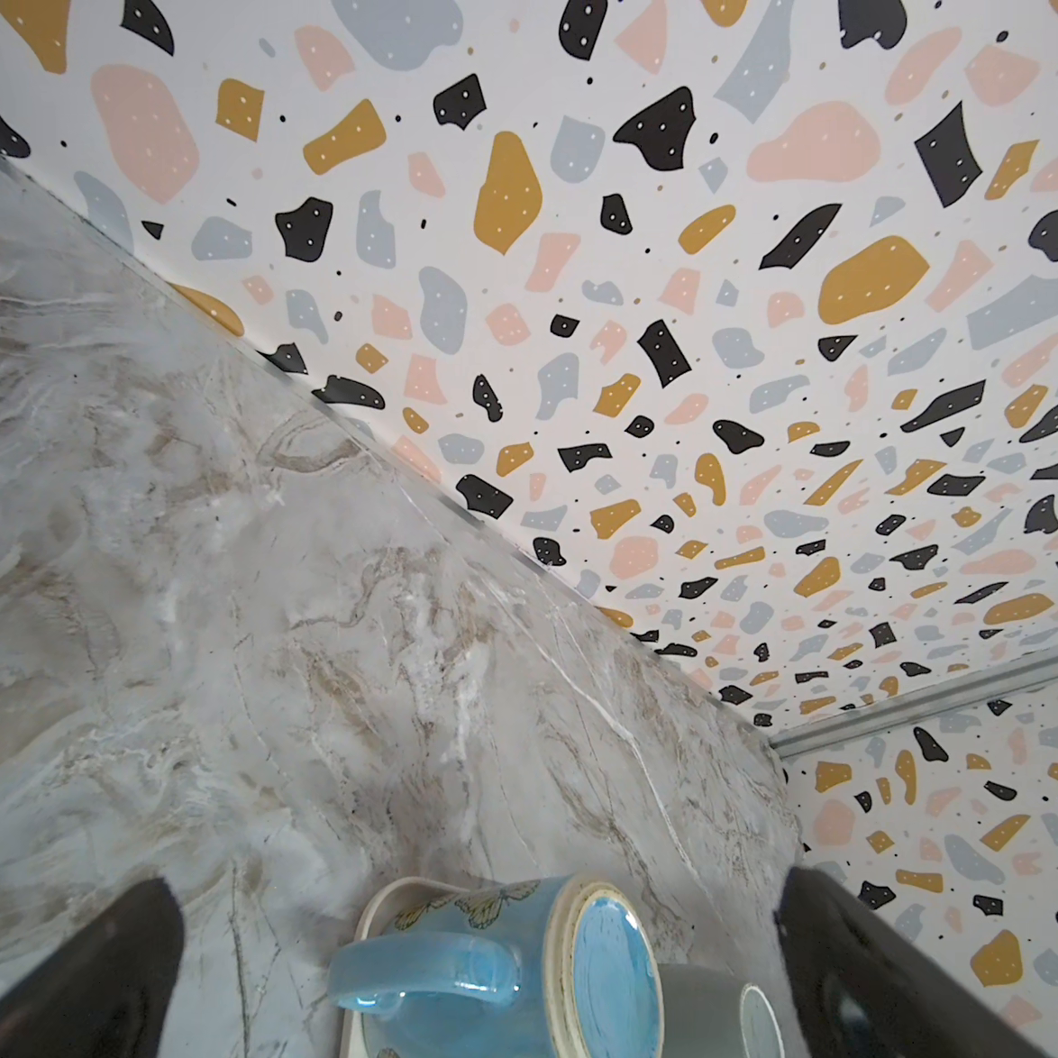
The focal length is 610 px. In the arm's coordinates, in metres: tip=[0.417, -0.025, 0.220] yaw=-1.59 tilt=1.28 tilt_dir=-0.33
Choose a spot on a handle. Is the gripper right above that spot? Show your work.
Handle: at (388, 966)
Going straight down, the gripper lands at: (37, 1027)
Gap right in the image ≈ 0.095 m
Gap up in the image ≈ 0.019 m
Image right, in the arm's axes = (cos(yaw), sin(yaw)) = (cos(-1.59), sin(-1.59)) = (-0.019, -1.000)
Image up, in the arm's axes = (-sin(yaw), cos(yaw)) = (1.000, -0.019)
Move = gap right × image right + gap up × image up = 0.095 × (-0.019, -1.000) + 0.019 × (1.000, -0.019) = (0.017, -0.095) m
Target = tip + move = (0.417, -0.025) + (0.017, -0.095) = (0.434, -0.120) m
Length of the move = √(0.017² + (-0.095)²) = 0.097 m
Lined up (within 0.02 m)? 0.097 ≥ 0.02, so no
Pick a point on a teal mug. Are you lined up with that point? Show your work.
Teal mug: at (503, 985)
Going straight down, the gripper lands at: (37, 1027)
Gap right in the image ≈ 0.128 m
Gap up in the image ≈ 0.012 m
Image right, in the arm's axes = (cos(yaw), sin(yaw)) = (cos(-1.59), sin(-1.59)) = (-0.019, -1.000)
Image up, in the arm's axes = (-sin(yaw), cos(yaw)) = (1.000, -0.019)
Move = gap right × image right + gap up × image up = 0.128 × (-0.019, -1.000) + 0.012 × (1.000, -0.019) = (0.010, -0.128) m
Target = tip + move = (0.417, -0.025) + (0.010, -0.128) = (0.427, -0.153) m
Length of the move = √(0.010² + (-0.128)²) = 0.128 m
Lined up (within 0.02 m)? 0.128 ≥ 0.02, so no
